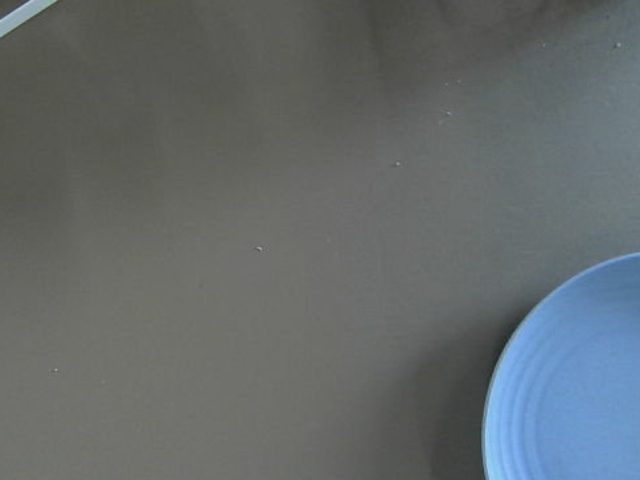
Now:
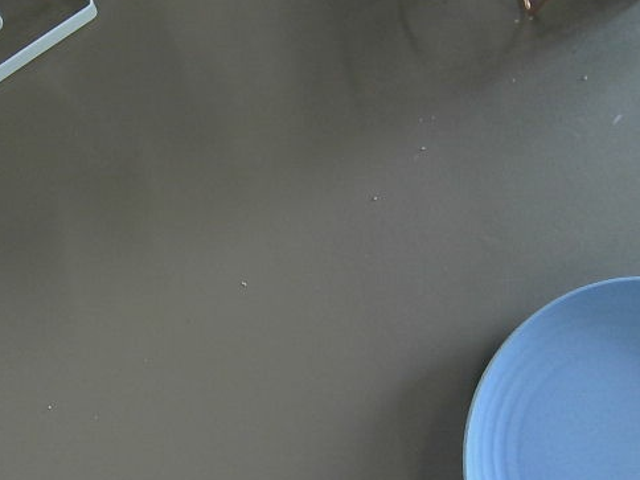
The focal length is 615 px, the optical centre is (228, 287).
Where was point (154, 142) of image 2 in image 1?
[169, 99]
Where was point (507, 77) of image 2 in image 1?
[537, 41]
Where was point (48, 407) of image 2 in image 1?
[54, 372]
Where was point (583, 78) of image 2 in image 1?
[616, 44]
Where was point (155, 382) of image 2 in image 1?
[165, 349]
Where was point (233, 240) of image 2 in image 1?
[249, 203]
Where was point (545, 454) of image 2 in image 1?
[564, 430]
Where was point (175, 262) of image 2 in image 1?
[188, 225]
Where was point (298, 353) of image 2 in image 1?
[313, 322]
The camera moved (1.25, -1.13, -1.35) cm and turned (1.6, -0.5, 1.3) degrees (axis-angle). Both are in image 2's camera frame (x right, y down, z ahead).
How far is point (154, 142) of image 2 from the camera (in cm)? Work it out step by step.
Same point in image 1: (169, 99)
Lens distortion: small
With the camera's turn undone = (169, 99) rotated by (-1.6, 0.5, -1.3) degrees = (171, 119)
Parallax in y = 119 − 142 = -23 px
Pixels from centre = 119 − 287 = -168 px
Depth = (focal length × move down − pixels from centre × move ahead) ÷ parallax = (615 × (-1.13) − (-168) × (-1.35)) ÷ (-23) = (-694.95 − 226.8) ÷ (-23) = -921.75 ÷ (-23) = 40.1 cm
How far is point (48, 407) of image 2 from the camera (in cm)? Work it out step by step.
Same point in image 1: (54, 372)
Lens distortion: small
With the camera's turn undone = (54, 372) rotated by (-1.6, 0.5, -1.3) degrees = (61, 393)
Parallax in y = 393 − 407 = -14 px
Pixels from centre = 393 − 287 = 106 px
Depth = (focal length × move down − pixels from centre × move ahead) ÷ parallax = (615 × (-1.13) − 106 × (-1.35)) ÷ (-14) = (-694.95 − (-143.1)) ÷ (-14) = -551.85 ÷ (-14) = 39.4 cm
